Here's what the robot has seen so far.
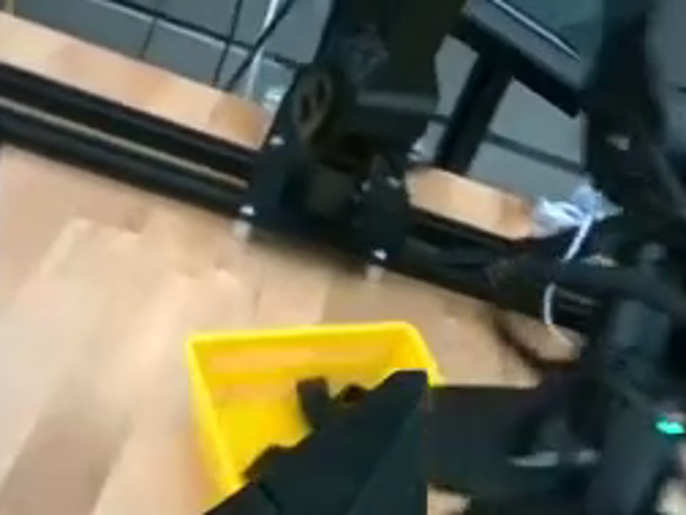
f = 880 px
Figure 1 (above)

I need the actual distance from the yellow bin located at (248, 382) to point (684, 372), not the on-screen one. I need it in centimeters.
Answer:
30.2 cm
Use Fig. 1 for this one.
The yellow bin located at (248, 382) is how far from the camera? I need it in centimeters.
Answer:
54.7 cm
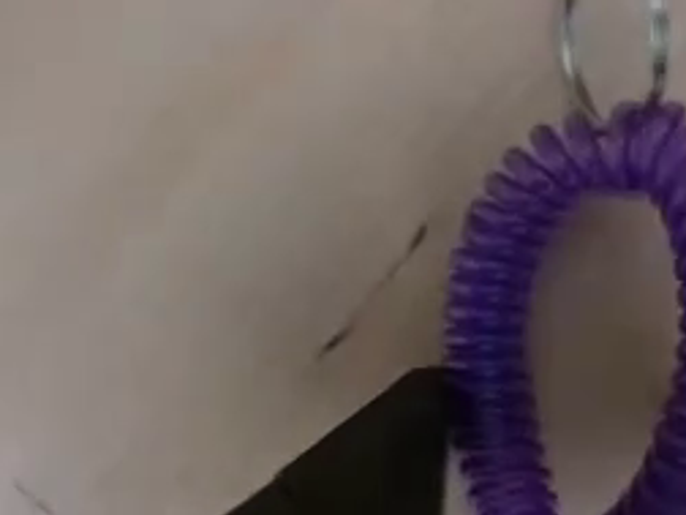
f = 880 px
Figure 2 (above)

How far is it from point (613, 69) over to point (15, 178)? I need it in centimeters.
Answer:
6.1 cm
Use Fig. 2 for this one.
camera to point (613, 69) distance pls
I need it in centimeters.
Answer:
8.6 cm
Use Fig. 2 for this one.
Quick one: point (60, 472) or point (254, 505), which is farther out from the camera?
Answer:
Point (60, 472)
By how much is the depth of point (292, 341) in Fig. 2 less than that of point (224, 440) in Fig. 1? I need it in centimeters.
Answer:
39.3 cm
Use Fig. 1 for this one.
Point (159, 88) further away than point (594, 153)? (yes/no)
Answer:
Yes
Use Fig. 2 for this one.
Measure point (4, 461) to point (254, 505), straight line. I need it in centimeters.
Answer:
3.5 cm
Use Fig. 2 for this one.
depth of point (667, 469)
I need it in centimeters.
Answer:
8.0 cm
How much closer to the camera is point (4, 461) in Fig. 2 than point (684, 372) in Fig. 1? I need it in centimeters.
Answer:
21.1 cm
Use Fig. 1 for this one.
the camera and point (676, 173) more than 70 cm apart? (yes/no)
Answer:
No
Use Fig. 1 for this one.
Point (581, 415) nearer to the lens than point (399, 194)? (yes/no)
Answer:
Yes
